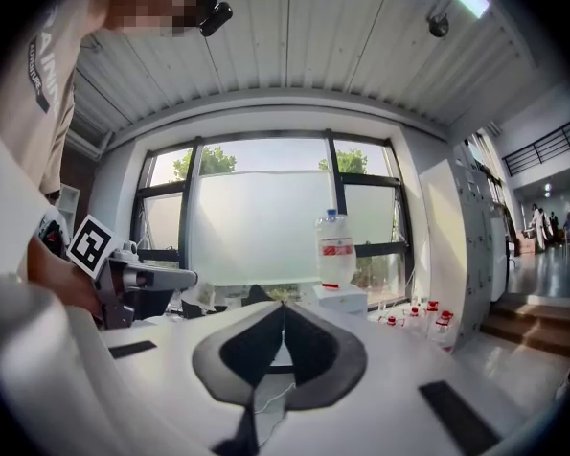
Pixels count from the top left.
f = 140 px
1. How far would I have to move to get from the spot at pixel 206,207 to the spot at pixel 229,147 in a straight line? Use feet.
About 2.7 feet
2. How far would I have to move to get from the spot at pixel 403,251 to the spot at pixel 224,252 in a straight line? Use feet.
About 6.7 feet
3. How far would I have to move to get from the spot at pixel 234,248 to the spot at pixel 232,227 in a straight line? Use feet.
About 0.7 feet
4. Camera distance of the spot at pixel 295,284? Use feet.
About 4.6 feet
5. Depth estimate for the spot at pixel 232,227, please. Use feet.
About 4.8 feet
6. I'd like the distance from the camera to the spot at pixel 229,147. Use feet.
About 5.3 feet
